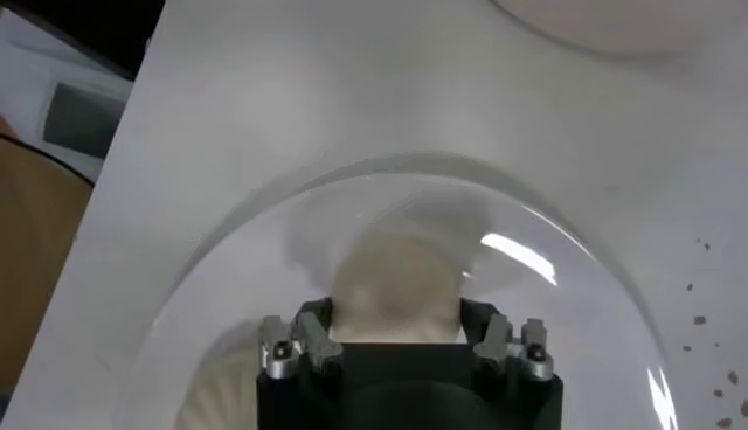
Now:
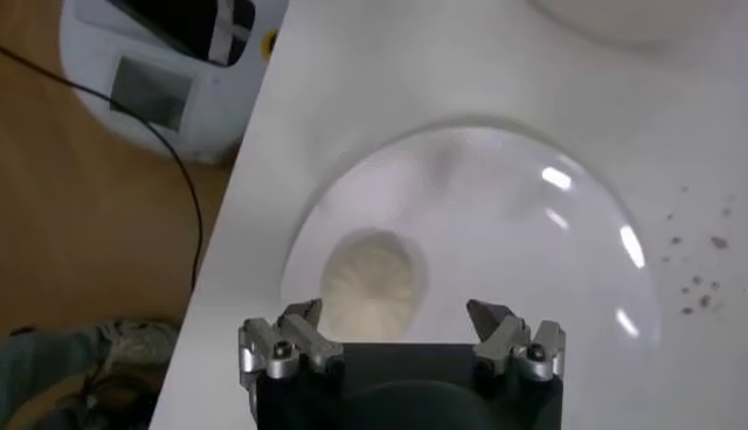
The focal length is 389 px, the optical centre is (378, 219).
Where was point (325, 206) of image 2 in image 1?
[195, 291]
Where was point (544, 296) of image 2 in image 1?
hidden
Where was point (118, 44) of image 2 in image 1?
[54, 70]
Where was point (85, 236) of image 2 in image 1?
[27, 279]
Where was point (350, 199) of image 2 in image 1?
[233, 279]
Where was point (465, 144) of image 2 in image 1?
[399, 197]
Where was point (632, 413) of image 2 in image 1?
out of view
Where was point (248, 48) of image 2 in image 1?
hidden
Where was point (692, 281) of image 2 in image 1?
[728, 377]
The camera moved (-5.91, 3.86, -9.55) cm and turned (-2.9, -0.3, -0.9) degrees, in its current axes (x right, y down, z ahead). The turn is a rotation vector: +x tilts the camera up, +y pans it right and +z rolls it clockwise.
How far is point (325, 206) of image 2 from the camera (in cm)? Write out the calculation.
Match in image 1: (195, 291)
Lens distortion: small
Corrected for the turn = (195, 291) rotated by (2.9, 0.3, 0.9) degrees = (198, 268)
Disparity in x = 198 − 325 = -127 px
Pixels from centre = 198 − 378 = -180 px
Depth = (focal length × move right − pixels from centre × move ahead) / disparity = (389 × (-5.91) − (-180) × (-9.55)) / (-127) = (-2298.99 − 1719) / (-127) = -4017.99 / (-127) = 31.6 cm
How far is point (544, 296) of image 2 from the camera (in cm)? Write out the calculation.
Match in image 1: hidden, so can't triangulate
Depth ≈ 33.8 cm
